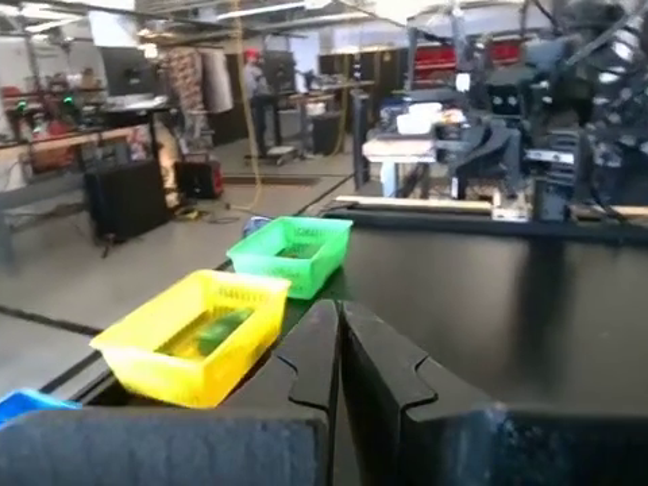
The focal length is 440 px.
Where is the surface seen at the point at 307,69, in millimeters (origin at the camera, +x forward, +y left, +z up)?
(4992, 199, 1979)

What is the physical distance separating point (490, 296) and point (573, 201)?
0.295 metres

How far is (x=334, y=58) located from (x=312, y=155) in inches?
45.38

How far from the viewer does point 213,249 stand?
3214 mm

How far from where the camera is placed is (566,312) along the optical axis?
18.13 inches

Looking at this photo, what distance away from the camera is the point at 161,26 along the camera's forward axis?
4640mm

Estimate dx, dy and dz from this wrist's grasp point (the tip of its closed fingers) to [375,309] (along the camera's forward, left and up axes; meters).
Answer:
(0.375, -0.052, -0.054)

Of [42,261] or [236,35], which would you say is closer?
[42,261]

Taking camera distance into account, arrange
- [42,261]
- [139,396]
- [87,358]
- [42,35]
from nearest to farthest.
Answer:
1. [139,396]
2. [87,358]
3. [42,261]
4. [42,35]

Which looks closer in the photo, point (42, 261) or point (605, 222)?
point (605, 222)

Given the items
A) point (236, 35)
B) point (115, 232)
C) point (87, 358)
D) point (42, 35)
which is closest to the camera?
point (87, 358)

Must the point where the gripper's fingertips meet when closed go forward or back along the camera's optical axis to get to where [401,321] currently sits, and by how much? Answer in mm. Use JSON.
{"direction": "forward", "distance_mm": 348}

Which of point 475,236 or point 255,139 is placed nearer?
point 475,236

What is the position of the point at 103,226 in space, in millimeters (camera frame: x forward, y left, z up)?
(3479, 1809, 139)

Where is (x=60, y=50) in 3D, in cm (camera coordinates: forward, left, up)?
(397.7, 249.2, 181.7)

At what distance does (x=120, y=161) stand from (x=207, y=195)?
33.14 inches

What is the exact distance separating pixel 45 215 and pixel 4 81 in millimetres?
1369

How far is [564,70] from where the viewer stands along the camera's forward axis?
20.25 inches

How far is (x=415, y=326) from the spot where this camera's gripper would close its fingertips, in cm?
35.8

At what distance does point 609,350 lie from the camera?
1.303 feet

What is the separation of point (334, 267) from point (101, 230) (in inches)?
136.56

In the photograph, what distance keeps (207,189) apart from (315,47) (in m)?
2.073

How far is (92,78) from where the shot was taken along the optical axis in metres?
4.132

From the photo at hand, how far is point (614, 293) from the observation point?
0.492 meters

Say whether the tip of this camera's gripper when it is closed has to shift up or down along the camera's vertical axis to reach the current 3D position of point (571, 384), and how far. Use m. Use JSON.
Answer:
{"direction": "down", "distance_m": 0.093}

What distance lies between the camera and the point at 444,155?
1.891ft

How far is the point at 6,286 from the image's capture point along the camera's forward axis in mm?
2731
